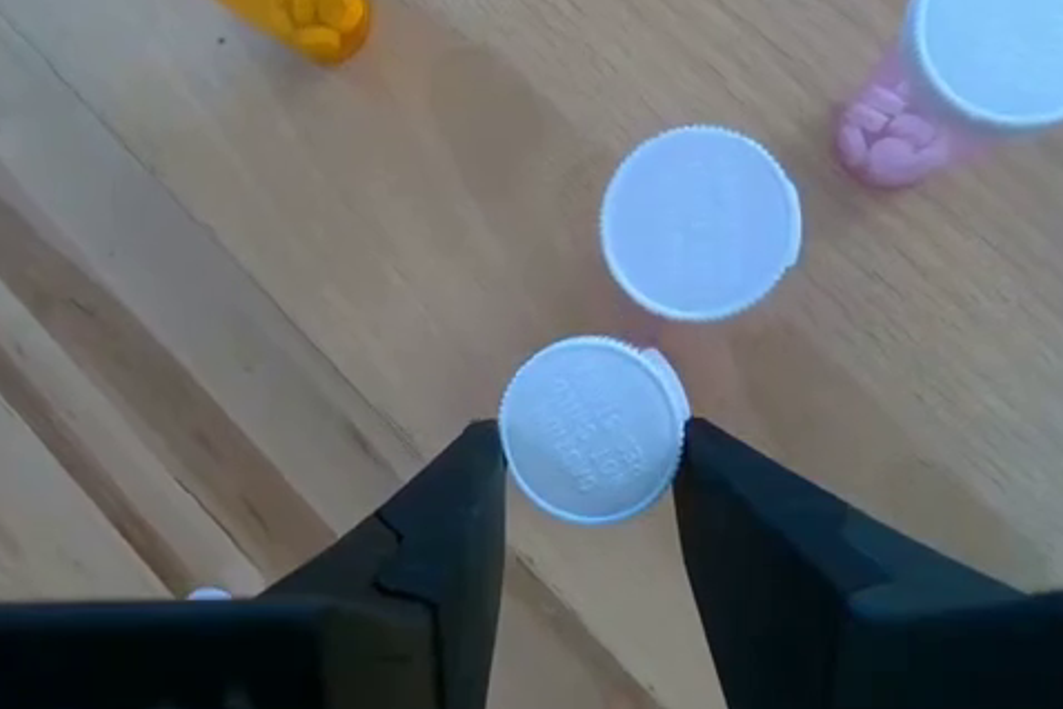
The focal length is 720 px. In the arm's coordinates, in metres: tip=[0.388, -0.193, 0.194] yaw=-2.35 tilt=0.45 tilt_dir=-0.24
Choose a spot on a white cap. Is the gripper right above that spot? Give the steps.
White cap: at (592, 416)
Spot straight below the gripper: (600, 448)
Gap right in the image ≈ 0.001 m
Gap up in the image ≈ 0.006 m
Image right, in the arm's axes = (cos(yaw), sin(yaw)) = (cos(-2.35), sin(-2.35)) = (-0.703, -0.711)
Image up, in the arm's axes = (-sin(yaw), cos(yaw)) = (0.711, -0.703)
Move = gap right × image right + gap up × image up = 0.001 × (-0.703, -0.711) + 0.006 × (0.711, -0.703) = (0.004, -0.005) m
New position = tip + move = (0.388, -0.193) + (0.004, -0.005) = (0.392, -0.198) m
Length of the move = √(0.004² + (-0.005)²) = 0.006 m
Lined up (within 0.02 m)? 0.006 < 0.02, so yes
